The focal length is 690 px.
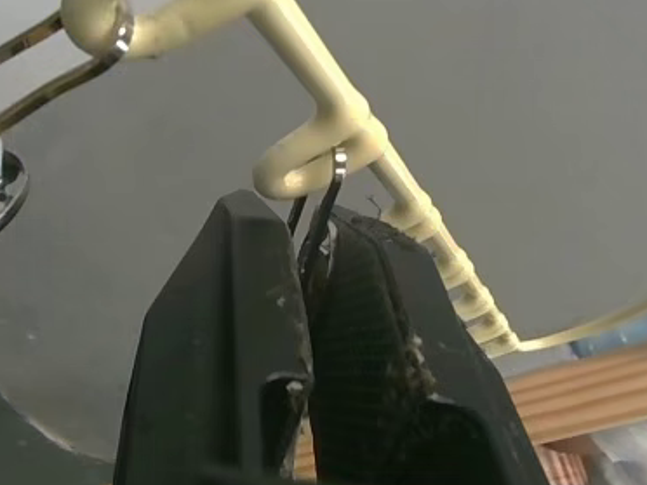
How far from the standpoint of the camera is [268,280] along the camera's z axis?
72mm

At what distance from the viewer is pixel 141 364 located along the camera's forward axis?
0.230ft

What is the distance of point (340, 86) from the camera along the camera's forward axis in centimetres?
10.9

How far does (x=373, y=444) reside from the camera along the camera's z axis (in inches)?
2.75

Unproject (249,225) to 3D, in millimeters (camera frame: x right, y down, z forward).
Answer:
(-9, -2, 79)

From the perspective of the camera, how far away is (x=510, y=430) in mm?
67

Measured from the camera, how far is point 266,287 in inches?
2.79

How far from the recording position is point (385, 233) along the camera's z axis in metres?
0.087

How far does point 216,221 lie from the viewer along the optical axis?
0.082 m

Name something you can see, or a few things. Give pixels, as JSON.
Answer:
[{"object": "clip", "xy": [320, 226]}]

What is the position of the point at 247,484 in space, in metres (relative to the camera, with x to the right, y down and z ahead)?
(-0.006, 0.018, 0.053)
